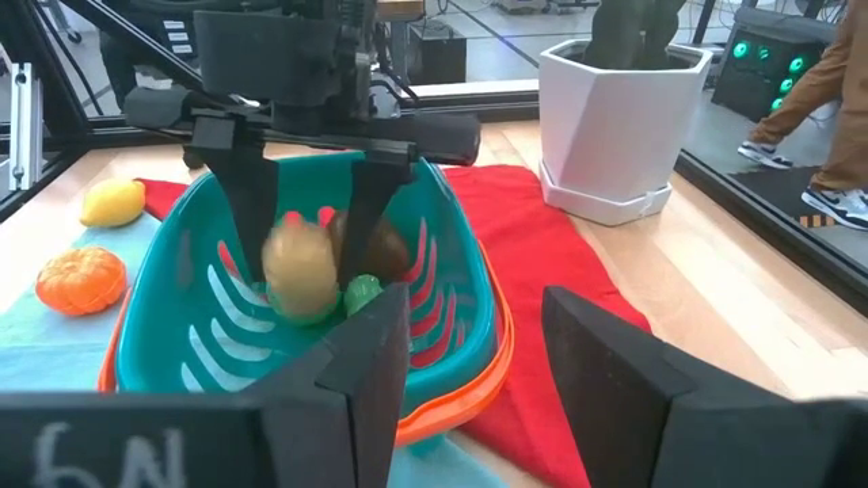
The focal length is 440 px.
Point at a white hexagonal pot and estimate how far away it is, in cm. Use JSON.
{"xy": [616, 114], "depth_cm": 35.5}
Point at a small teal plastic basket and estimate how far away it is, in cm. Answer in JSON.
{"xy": [206, 339], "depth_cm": 25.7}
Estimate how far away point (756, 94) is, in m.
3.050
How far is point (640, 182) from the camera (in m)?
0.398
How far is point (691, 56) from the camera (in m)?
0.379
